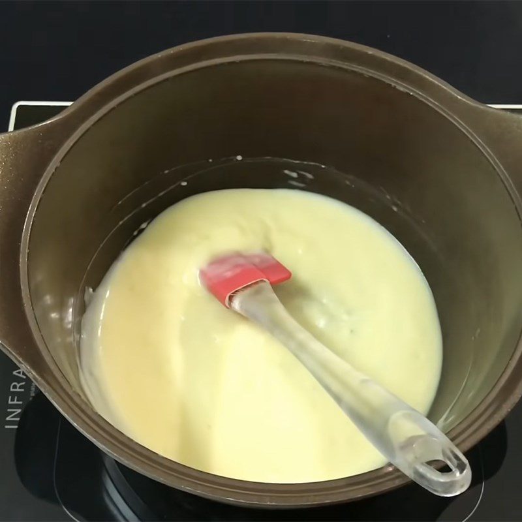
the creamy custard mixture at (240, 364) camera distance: 57.8 cm
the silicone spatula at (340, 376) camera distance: 51.4 cm
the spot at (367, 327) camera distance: 59.9 cm
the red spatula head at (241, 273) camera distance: 59.2 cm
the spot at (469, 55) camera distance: 69.2 cm
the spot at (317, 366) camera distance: 52.7 cm
